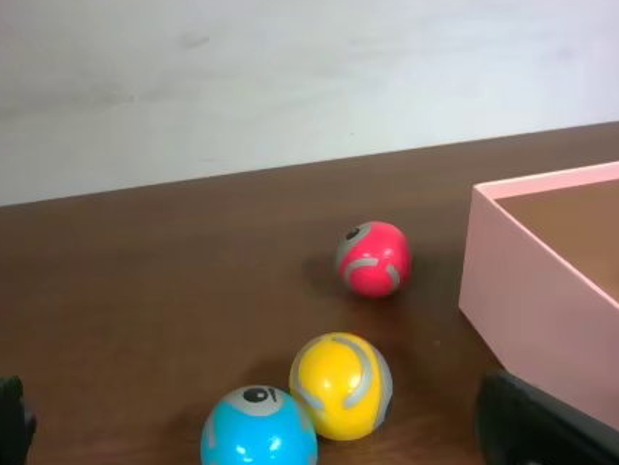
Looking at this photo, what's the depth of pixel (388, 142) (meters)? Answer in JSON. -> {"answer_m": 0.630}
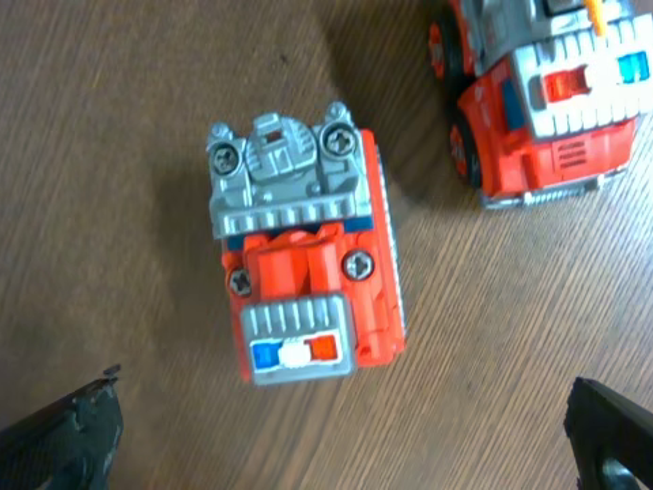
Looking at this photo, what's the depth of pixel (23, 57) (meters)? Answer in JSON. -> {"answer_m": 0.224}
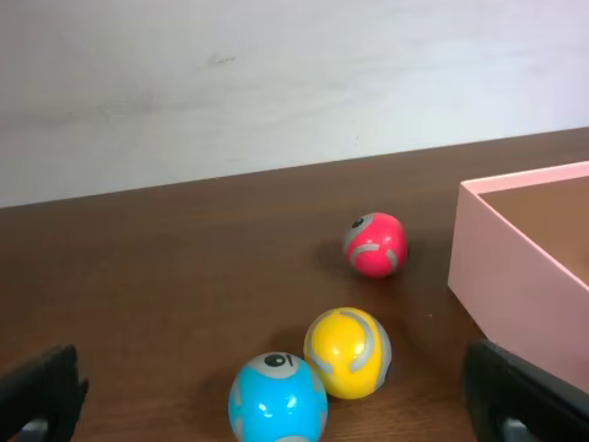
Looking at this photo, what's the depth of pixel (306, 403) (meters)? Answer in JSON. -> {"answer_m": 0.222}
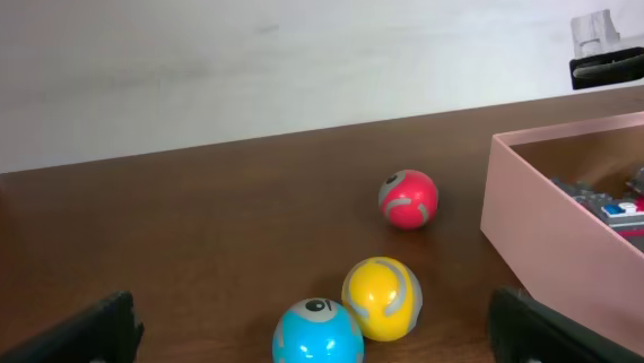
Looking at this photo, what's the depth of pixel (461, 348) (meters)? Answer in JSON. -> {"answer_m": 0.260}
